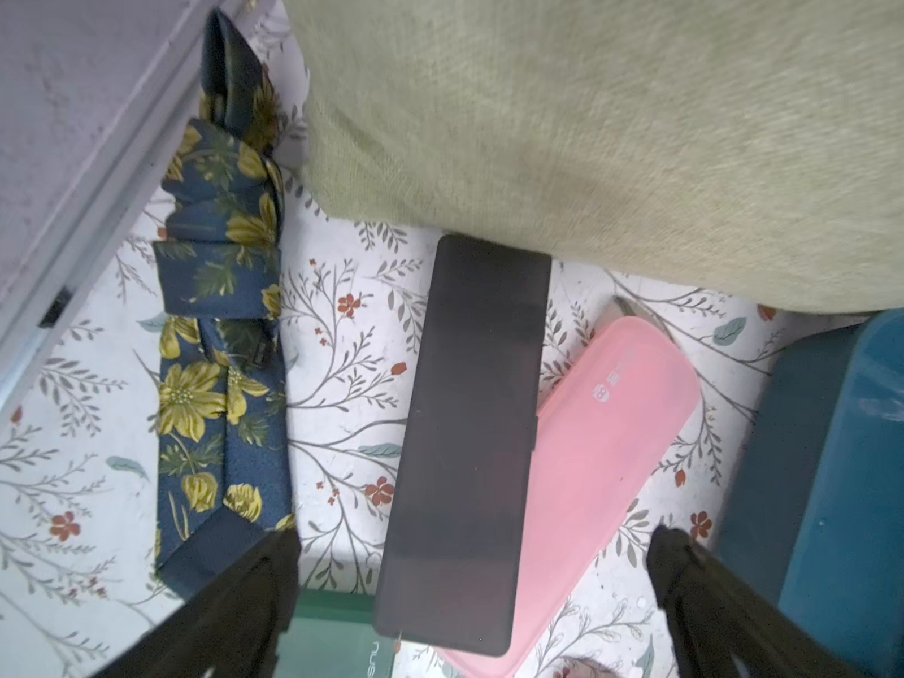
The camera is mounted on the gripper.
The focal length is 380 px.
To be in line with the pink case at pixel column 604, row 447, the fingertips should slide 0.07 metres to the right.
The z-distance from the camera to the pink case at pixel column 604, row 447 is 0.23 metres.
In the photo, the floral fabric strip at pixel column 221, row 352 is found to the left of the gripper.
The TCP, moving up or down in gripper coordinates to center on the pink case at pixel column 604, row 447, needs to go 0.07 metres down.
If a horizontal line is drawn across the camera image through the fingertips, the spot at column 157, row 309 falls above it.
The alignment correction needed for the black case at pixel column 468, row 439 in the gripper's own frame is 0.01 metres to the left and 0.05 metres down.
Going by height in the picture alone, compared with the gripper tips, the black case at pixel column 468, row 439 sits higher.
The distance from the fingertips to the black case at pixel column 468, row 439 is 0.10 metres.
